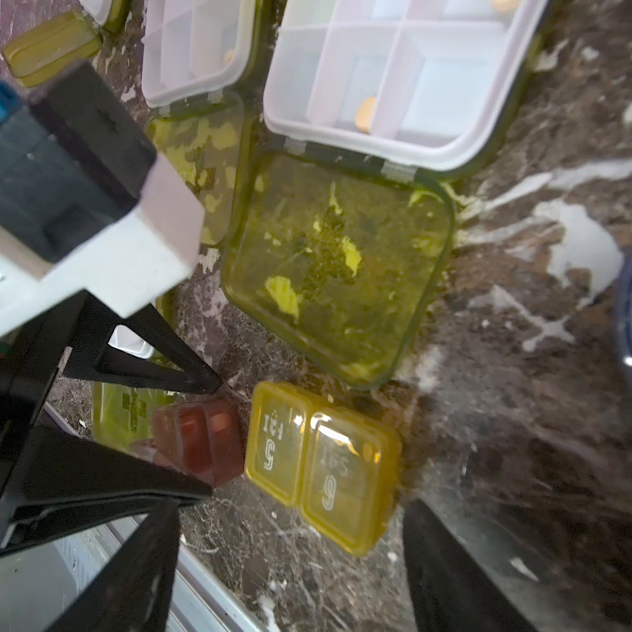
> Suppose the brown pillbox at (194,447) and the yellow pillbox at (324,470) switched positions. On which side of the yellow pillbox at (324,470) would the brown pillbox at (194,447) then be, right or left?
right
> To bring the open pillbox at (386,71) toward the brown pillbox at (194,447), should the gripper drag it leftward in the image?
yes
